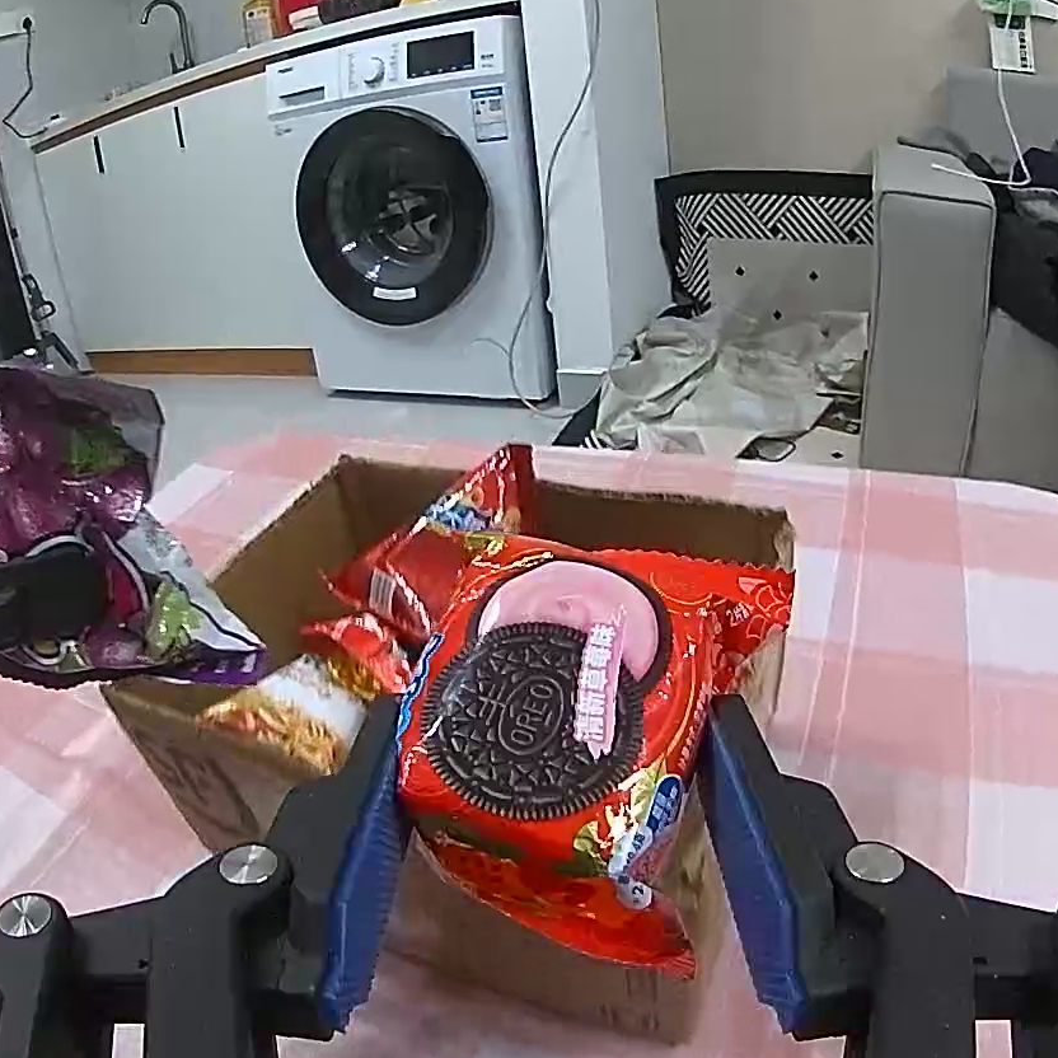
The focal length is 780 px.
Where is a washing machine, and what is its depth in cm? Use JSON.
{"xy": [405, 131], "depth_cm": 159.4}
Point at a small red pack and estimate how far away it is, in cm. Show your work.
Location: (567, 677)
Endpoints: (411, 690), (692, 763)
Span in pixels = √((692 − 411)² + (763 − 690)²) = 290 px
Real span ≈ 4.2 cm
Depth = focal length × real span ÷ span in pixels = 780 × 4.2 ÷ 290 = 11.3 cm
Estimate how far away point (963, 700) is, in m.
0.348
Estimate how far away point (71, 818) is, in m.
0.326
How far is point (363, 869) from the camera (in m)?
0.082
